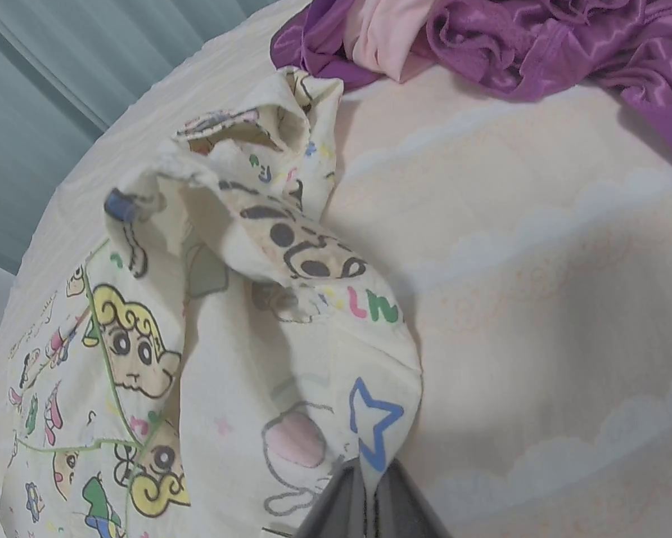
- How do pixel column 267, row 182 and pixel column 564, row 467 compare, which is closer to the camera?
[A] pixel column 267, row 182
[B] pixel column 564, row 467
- B
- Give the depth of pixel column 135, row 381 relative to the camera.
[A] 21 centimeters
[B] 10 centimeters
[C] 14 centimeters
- B
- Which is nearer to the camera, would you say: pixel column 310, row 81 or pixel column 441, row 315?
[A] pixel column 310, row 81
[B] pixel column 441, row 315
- B
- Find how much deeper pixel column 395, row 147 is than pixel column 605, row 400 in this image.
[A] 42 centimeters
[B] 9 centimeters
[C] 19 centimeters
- B
